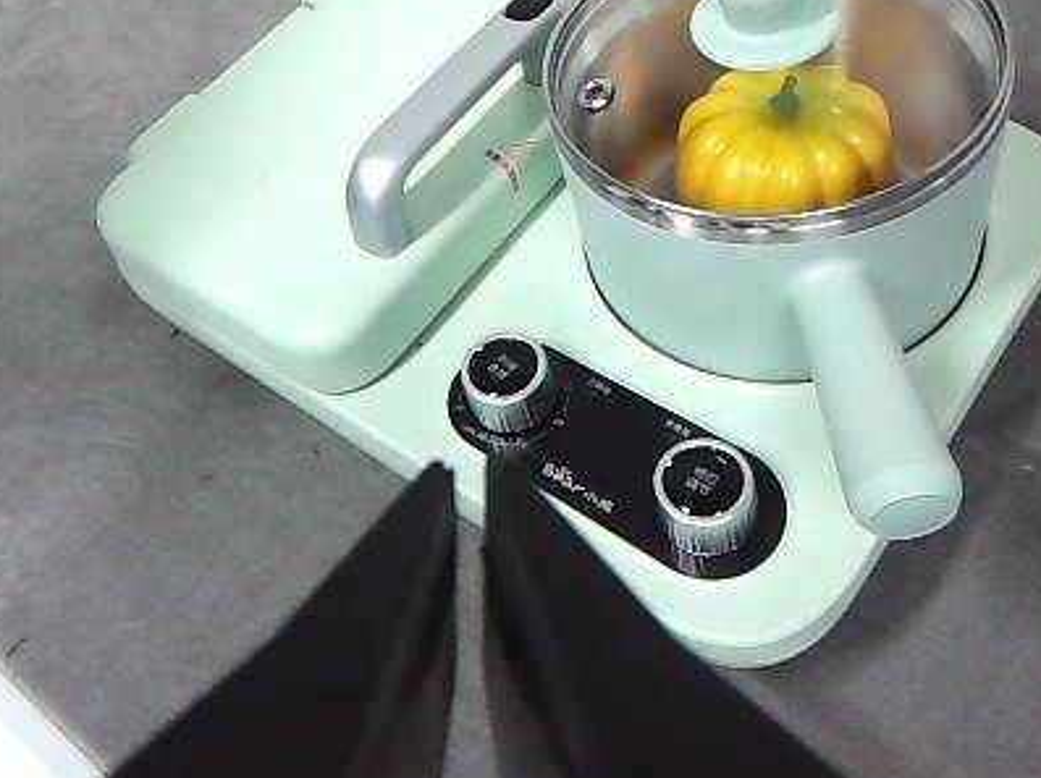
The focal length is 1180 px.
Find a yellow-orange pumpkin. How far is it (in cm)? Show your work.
Position in the image: (785, 142)
Edges: (677, 138), (892, 138)
Span in the image = 892 - 677 = 215 px
Physical span: about 7.8 cm
Depth = focal length * physical span / span in the image = 1180 * 7.8 / 215 = 42.8 cm
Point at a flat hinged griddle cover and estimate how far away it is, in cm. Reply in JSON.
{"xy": [300, 208], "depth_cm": 49.2}
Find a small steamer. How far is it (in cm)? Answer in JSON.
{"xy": [759, 278], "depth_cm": 38.6}
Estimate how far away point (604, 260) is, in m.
0.44
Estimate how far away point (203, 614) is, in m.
0.48
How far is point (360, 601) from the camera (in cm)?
9.1
